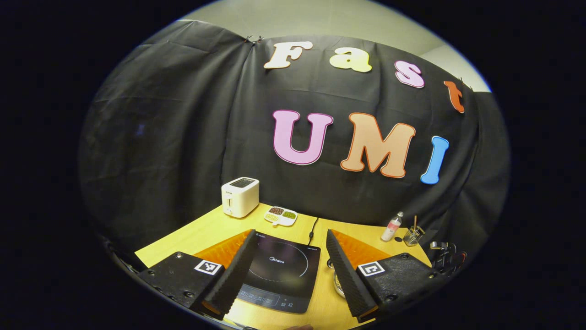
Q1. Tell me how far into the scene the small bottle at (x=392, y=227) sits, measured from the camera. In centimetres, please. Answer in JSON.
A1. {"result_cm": 51}

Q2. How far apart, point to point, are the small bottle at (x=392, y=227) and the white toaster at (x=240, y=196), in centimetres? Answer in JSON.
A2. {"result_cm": 70}

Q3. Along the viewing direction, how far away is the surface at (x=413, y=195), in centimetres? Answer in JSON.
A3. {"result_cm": 60}

